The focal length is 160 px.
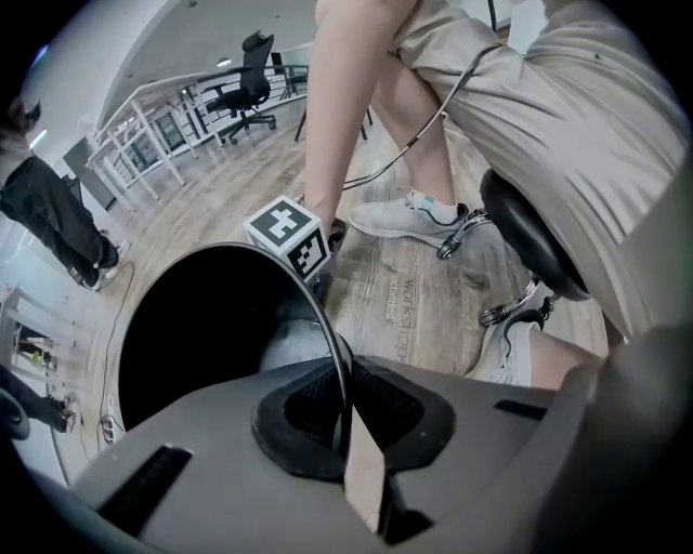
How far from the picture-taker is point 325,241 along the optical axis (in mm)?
204

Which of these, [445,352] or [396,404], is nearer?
[396,404]

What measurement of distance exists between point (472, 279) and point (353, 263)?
0.308 metres

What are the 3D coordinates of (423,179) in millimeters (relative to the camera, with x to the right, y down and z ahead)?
(162, -208, 301)

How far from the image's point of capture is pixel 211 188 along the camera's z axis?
26.69 inches

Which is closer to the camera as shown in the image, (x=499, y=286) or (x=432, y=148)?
(x=432, y=148)

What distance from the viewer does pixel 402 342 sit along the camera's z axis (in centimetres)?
30.3

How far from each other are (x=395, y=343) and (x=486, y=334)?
20.7cm

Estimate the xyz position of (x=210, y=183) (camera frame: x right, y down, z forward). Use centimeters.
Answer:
(-81.4, -55.2, 72.1)

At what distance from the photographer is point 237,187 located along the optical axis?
63.4 centimetres

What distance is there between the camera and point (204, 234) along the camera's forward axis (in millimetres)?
498

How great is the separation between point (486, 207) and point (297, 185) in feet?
2.029

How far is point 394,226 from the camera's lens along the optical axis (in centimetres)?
40.5

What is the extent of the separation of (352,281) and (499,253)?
1.502 ft

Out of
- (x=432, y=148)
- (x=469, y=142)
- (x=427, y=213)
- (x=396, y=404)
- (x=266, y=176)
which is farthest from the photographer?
(x=469, y=142)

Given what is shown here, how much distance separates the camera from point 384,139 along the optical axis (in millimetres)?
791

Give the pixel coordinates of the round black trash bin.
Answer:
(196, 326)

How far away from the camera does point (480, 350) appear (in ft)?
0.910
